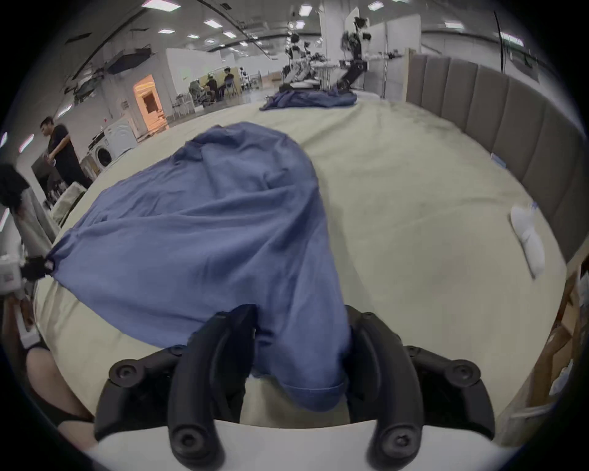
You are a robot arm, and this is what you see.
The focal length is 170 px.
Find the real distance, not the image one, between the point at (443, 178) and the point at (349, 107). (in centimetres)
42.7 centimetres
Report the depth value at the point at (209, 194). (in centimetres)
24.1 centimetres
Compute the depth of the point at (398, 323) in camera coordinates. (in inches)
3.7 inches
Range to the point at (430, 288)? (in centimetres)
10.4 centimetres
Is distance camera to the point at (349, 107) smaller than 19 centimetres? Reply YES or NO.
NO
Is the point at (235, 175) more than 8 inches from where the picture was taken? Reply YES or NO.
YES
